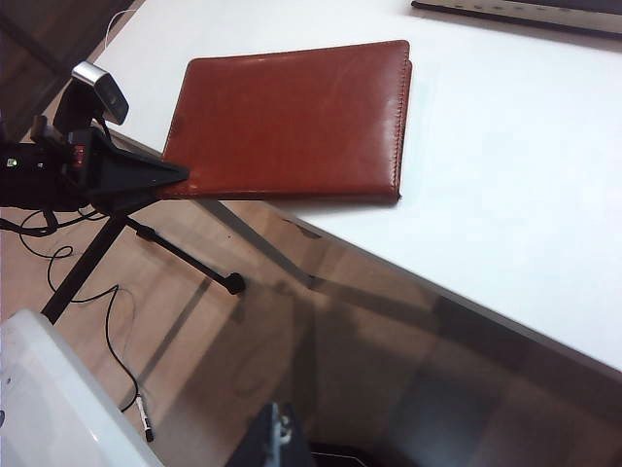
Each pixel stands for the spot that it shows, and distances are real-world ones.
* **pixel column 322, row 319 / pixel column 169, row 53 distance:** 30.6 in
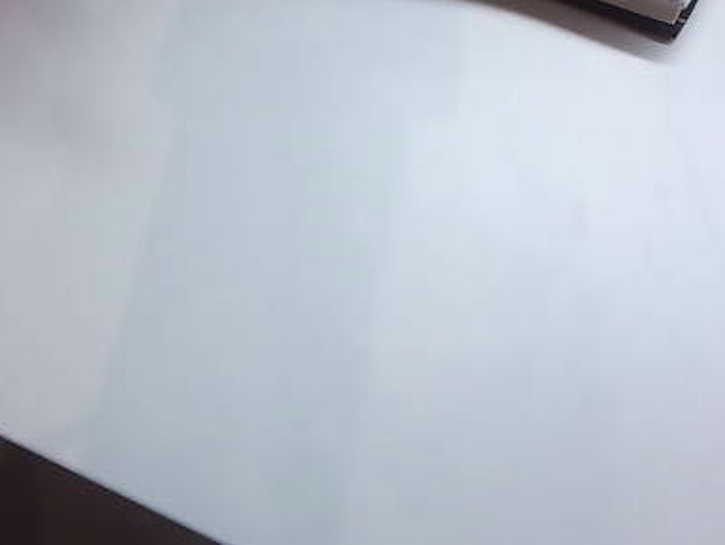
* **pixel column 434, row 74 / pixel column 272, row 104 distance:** 2.4 in
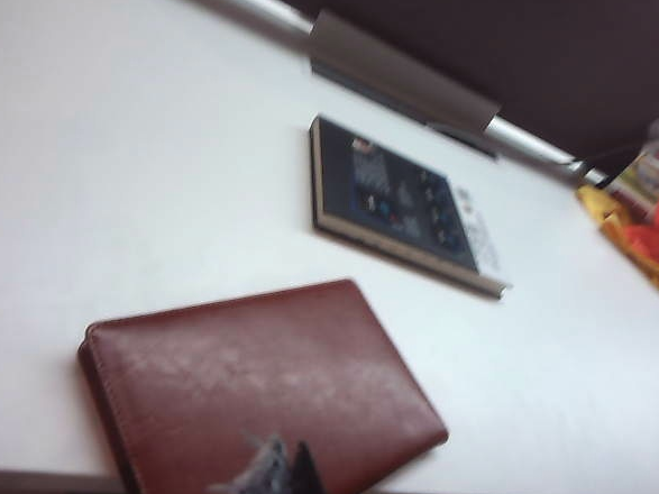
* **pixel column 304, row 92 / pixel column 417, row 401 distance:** 17.1 in
